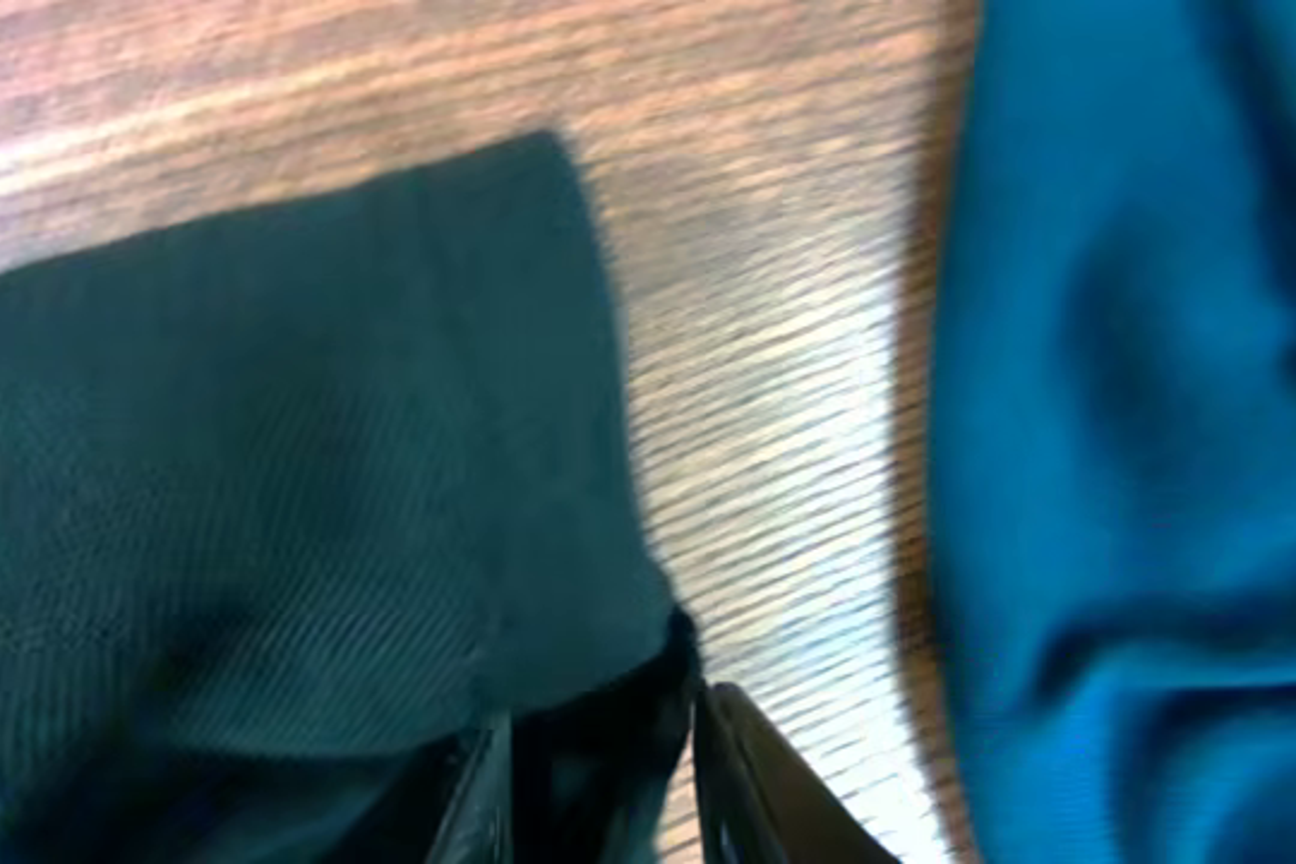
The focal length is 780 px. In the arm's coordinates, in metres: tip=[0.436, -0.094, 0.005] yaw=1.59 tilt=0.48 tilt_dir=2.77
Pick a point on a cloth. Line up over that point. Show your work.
Cloth: pixel (1165, 469)
Spot straight below the gripper: (602, 684)
Offset right in the picture ~ 0.073 m
Offset up in the picture ~ 0.030 m
Picture right, in the arm's axes = (cos(yaw), sin(yaw)) = (cos(1.59), sin(1.59)) = (-0.019, 1.000)
Picture up, in the arm's axes = (-sin(yaw), cos(yaw)) = (-1.000, -0.019)
Move = offset right * picture right + offset up * picture up = 0.073 * (-0.019, 1.000) + 0.030 * (-1.000, -0.019) = (-0.031, 0.072) m
Goal = tip + move = (0.436, -0.094) + (-0.031, 0.072) = (0.405, -0.022) m
Distance to move = sqrt((-0.031)**2 + 0.072**2) = 0.078 m
Lined up before moving (within 0.02 m)? 0.078 >= 0.02, so no
